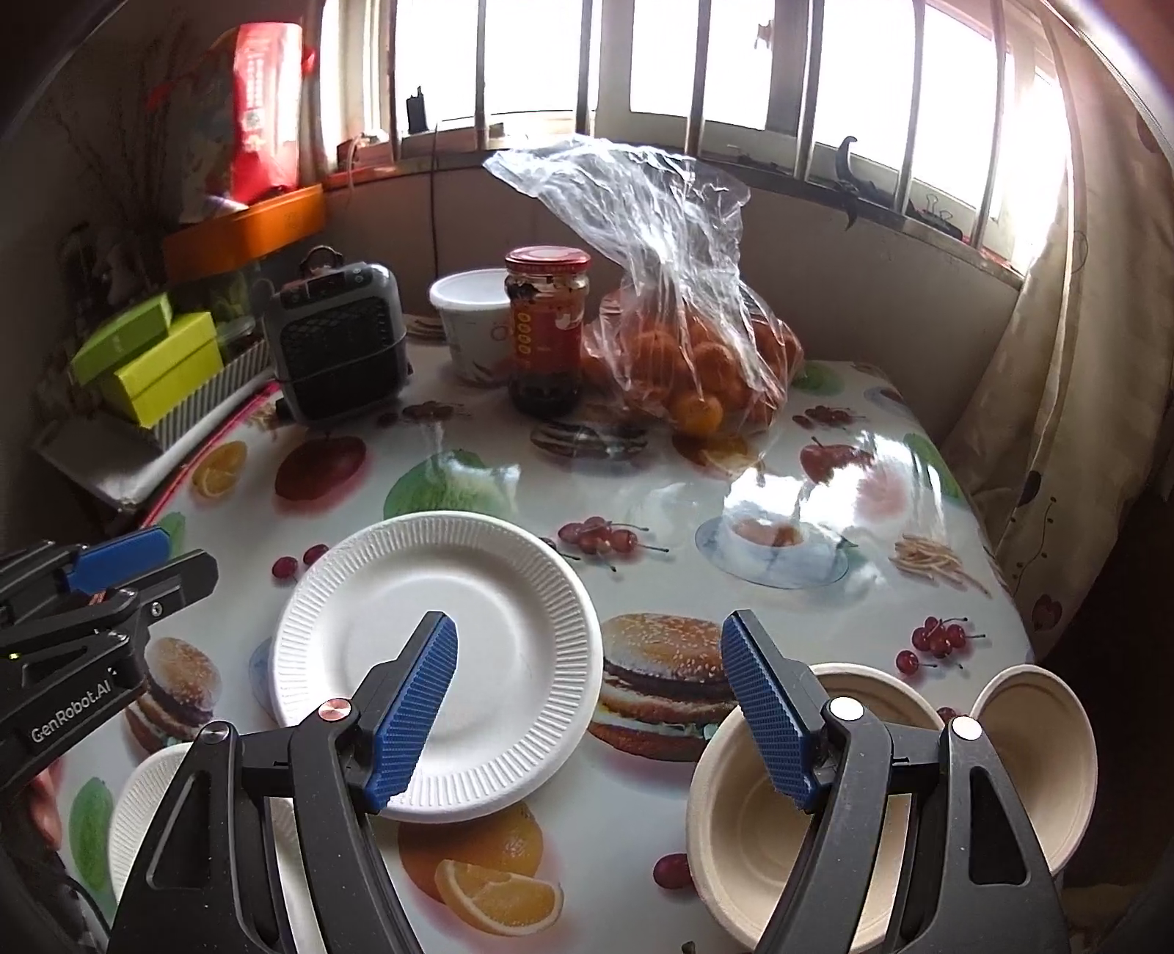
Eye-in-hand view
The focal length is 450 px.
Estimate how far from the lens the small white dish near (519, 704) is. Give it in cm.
Close to 20.2 cm.
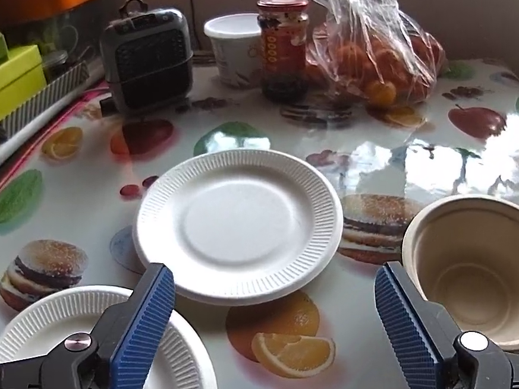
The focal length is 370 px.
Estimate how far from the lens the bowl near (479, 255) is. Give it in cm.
Close to 25.2 cm.
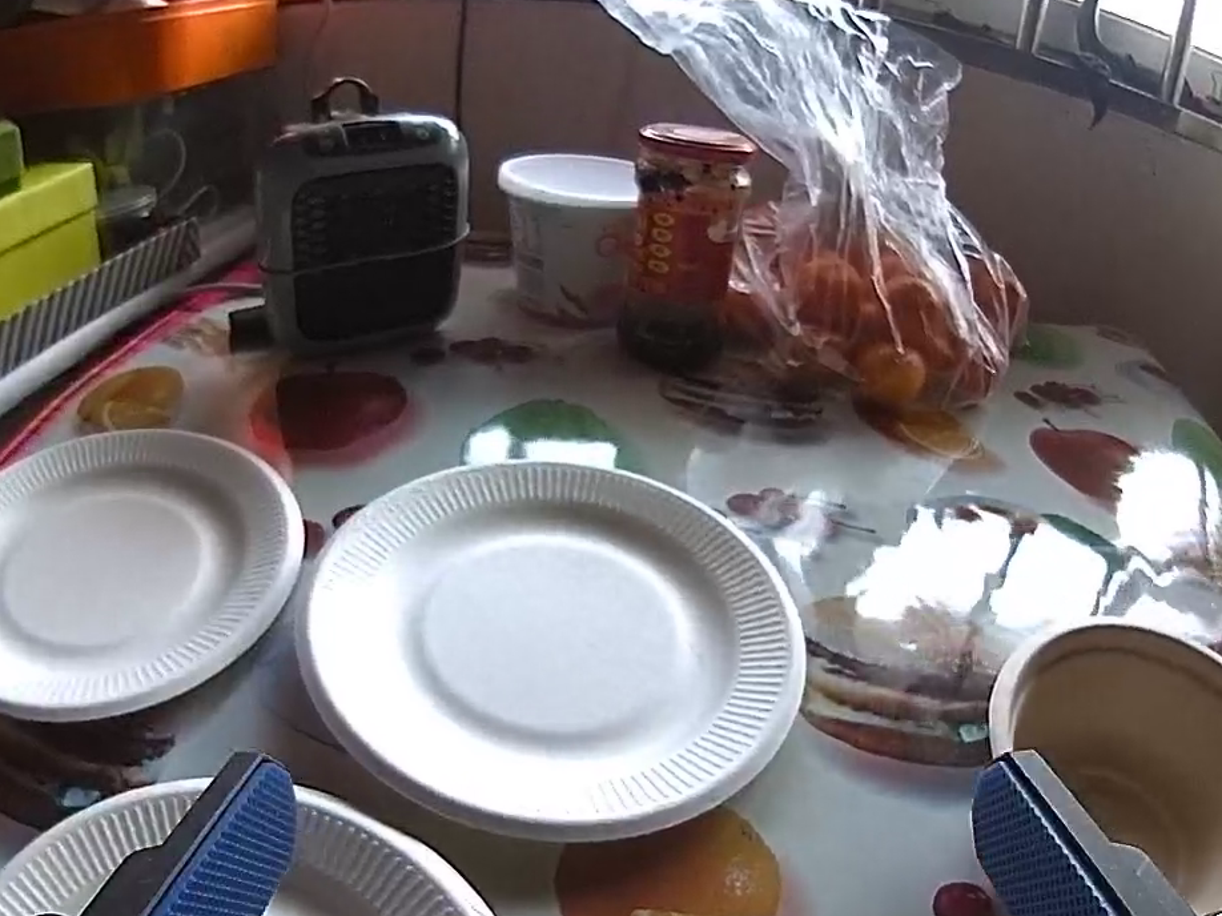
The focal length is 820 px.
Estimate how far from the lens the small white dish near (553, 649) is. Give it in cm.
Close to 28.5 cm.
